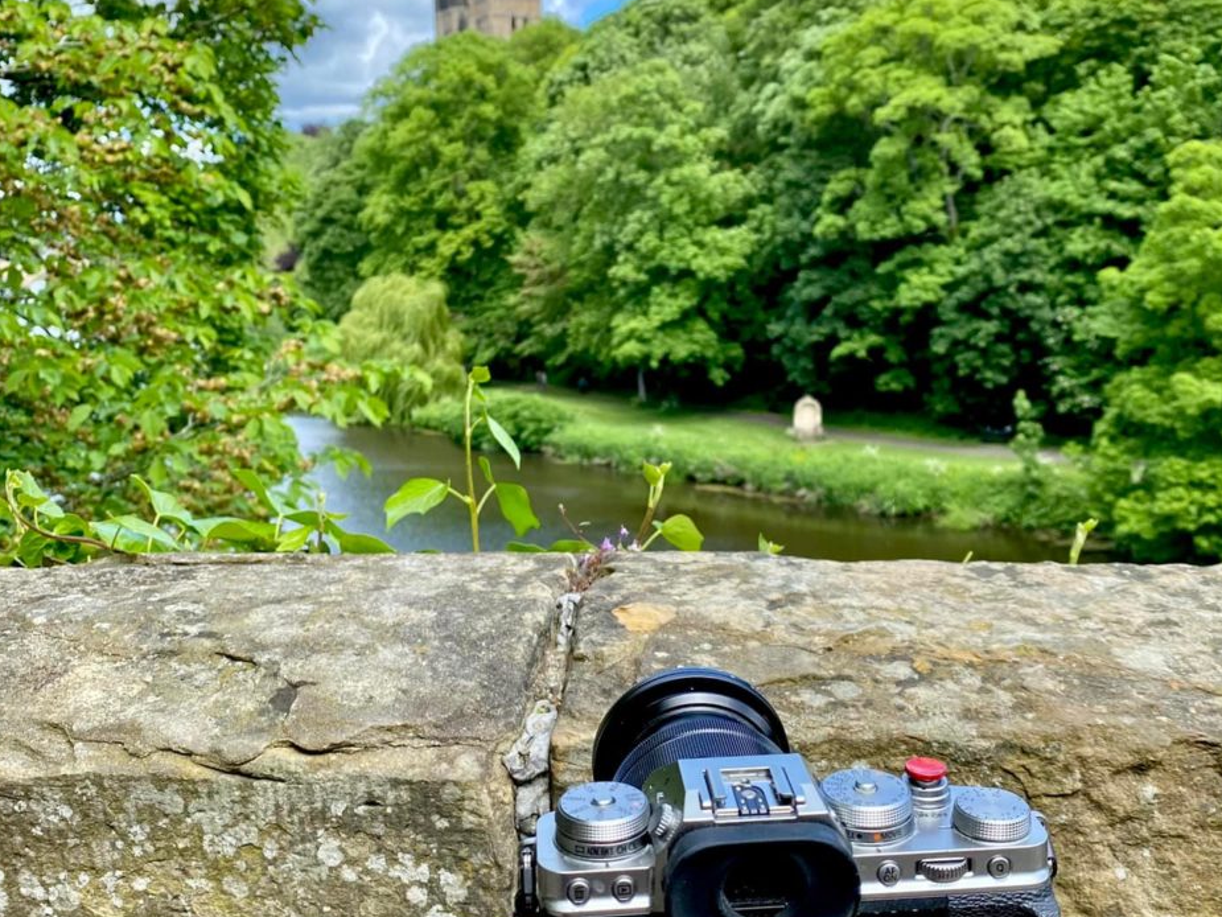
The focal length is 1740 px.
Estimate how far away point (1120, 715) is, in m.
0.520
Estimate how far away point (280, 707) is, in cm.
52.4
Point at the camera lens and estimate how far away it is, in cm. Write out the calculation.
Position in the image: (684, 724)
Opposite edges: (596, 740), (770, 708)
Apparent size = √((770 - 596)² + (740 - 708)²) = 177 px
True size ≈ 5.0 cm
Distance from the camera = focal length × true size / apparent size = 1740 × 5.0 / 177 = 49.2 cm
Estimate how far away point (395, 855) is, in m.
0.517
